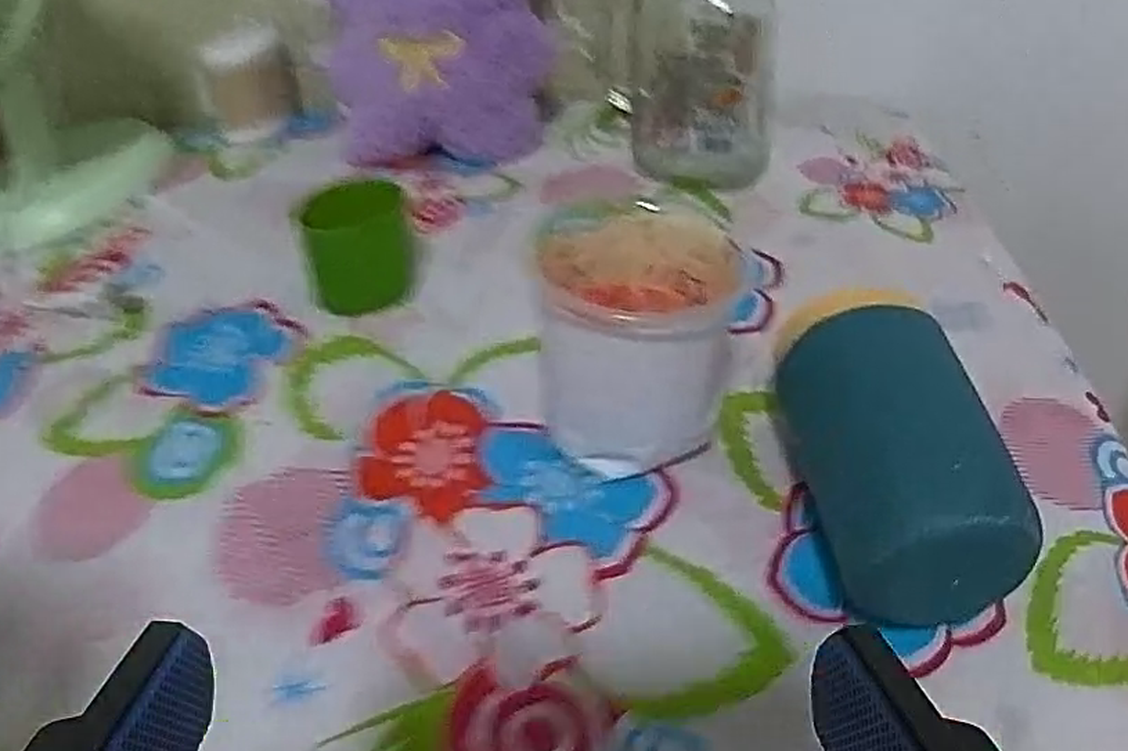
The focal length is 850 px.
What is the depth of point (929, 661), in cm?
22.7
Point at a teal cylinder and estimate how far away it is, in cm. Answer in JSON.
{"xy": [896, 465], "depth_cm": 22.6}
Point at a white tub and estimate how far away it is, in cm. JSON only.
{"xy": [633, 340], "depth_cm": 25.6}
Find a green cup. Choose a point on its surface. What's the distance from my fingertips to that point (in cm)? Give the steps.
Where the fingertips would meet: at (516, 640), depth ≈ 12.9 cm
Green cup: at (353, 246), depth ≈ 36.1 cm
Forward = object depth - fingertip depth = 36.1 - 12.9 = 23.2 cm
Right of the fingertips ≈ -6.9 cm
Down from the fingertips ≈ -10.5 cm
Distance = sqrt(forward^2 + right^2 + down^2) = sqrt(23.2^2 + (-6.9)^2 + (-10.5)^2) = 26.4 cm
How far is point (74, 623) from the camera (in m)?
0.260
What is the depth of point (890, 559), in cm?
21.6
